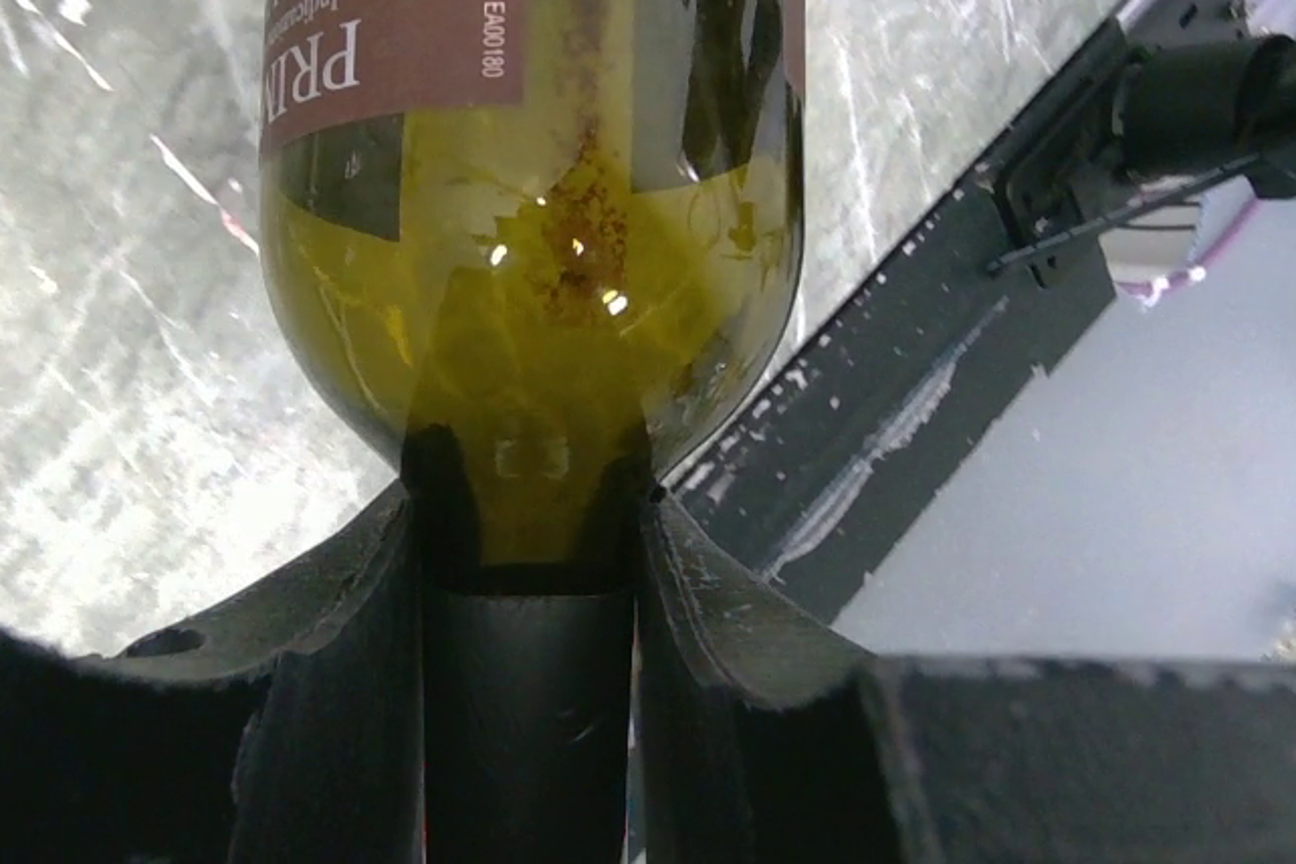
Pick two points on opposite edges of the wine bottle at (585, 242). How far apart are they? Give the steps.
Actual span ≈ 7.2 cm
Edges: (263, 242), (800, 242)
Span in the image = 800 − 263 = 537 px
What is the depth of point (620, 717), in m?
0.115
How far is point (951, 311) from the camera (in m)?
0.414
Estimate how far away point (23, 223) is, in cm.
23.9
